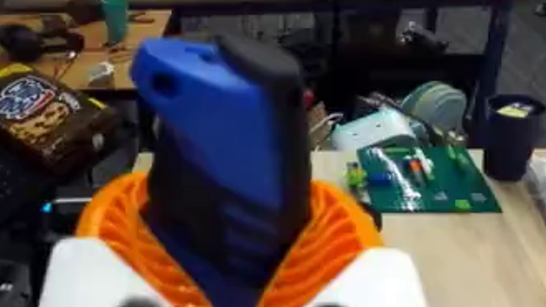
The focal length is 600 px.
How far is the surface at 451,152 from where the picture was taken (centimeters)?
94.3 cm
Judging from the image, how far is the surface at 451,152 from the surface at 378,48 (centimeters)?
163.3 cm
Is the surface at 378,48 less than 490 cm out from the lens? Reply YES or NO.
YES
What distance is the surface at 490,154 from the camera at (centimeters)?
88.9 cm
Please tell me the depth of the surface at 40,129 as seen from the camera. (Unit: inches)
34.0 in
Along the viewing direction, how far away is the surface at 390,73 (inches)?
92.0 in
